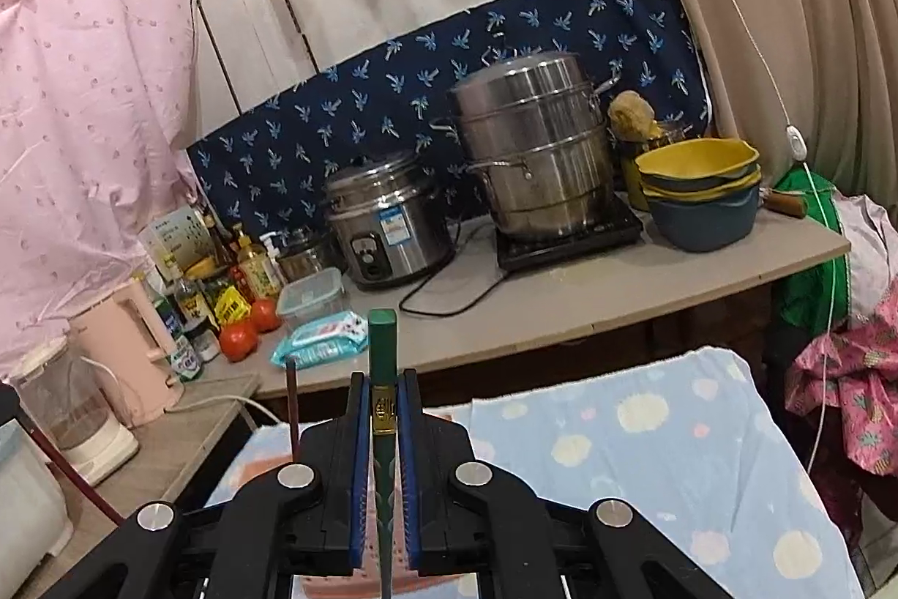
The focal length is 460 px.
Input: Relative to the steel rice cooker at column 383, row 210, how far left/right, up/down and forward/back is the steel steamer pot at column 530, row 124, using the camera's directions?
A: 0.245 meters left, 0.120 meters up, 0.214 meters back B: 0.245 meters left, 0.120 meters down, 0.214 meters back C: 0.245 meters right, 0.120 meters up, 0.214 meters back D: 0.245 meters right, 0.120 meters down, 0.214 meters back
Output: C
Input: Thinking about the steel rice cooker, would the blue dotted cloth at column 681, row 438 need to go farther away from the camera or closer to the camera to end up in the same spot?
A: closer B: farther
Output: B
Input: Where the blue dotted cloth at column 681, row 438 is the reference, is the steel rice cooker right or left of it in the photo?
A: left B: right
Output: A
Input: Does the steel rice cooker measure under 0.1 meters across?
A: No B: Yes
Output: A
Input: In the camera image, is the steel steamer pot at column 530, row 124 up or down from the blue dotted cloth at column 681, row 438?
A: down B: up
Output: B
